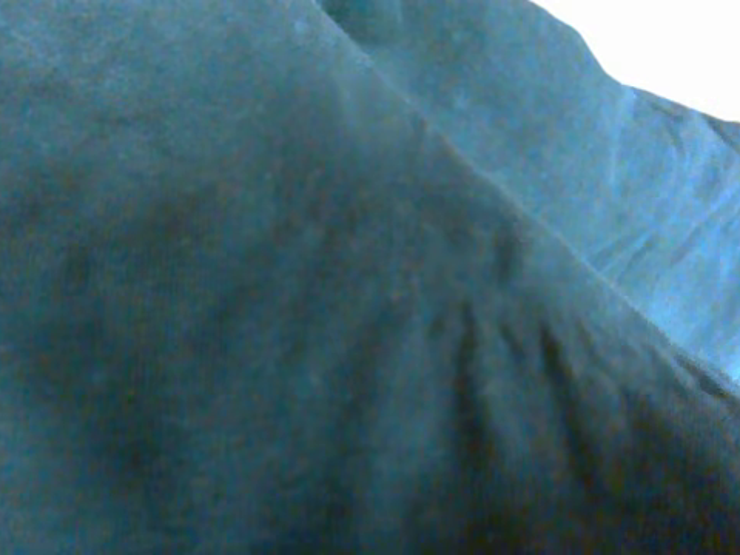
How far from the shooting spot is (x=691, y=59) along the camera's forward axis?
0.786 feet

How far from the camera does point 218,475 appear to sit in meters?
0.092

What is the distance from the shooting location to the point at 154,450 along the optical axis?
92mm

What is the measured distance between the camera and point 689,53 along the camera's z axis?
238 mm

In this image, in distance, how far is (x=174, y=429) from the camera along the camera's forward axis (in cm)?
9.4
